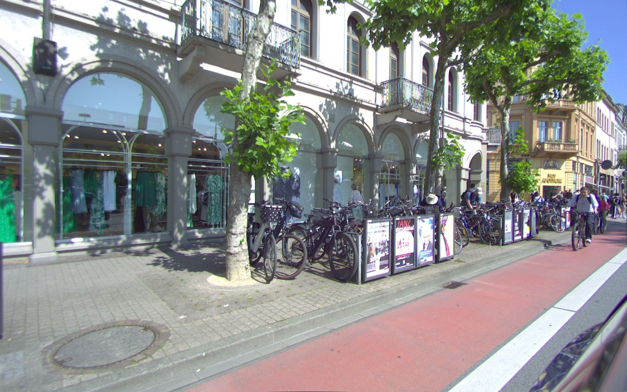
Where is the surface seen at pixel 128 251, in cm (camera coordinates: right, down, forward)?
(-392, 123, 704)

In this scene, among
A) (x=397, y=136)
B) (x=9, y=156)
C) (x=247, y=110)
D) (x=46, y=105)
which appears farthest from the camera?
(x=397, y=136)

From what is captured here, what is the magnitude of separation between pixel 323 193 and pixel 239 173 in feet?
20.0

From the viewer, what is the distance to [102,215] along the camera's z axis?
746 cm

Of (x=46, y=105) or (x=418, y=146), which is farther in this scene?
(x=418, y=146)

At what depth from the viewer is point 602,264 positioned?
22.6 feet

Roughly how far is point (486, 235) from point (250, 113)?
28.2 feet

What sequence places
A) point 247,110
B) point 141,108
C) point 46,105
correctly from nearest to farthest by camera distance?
point 247,110, point 46,105, point 141,108

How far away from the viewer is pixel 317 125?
10796mm

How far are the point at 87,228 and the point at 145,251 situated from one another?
1181 mm

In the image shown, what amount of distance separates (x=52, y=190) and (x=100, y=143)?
648 centimetres

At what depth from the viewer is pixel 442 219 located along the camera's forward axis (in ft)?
21.3

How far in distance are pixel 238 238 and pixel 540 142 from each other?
123 ft

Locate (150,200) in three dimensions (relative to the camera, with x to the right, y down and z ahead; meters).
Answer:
(-4.01, 0.20, 8.19)

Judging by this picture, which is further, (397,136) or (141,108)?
(397,136)

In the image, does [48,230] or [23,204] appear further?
[23,204]

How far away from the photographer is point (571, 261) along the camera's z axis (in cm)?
726

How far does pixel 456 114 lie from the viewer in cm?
1671

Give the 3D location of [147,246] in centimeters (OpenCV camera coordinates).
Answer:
(-368, 119, 738)

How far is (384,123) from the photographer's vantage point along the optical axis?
12502 millimetres

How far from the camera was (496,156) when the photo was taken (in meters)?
34.7

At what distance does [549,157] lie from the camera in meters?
33.5

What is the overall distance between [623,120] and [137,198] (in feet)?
253
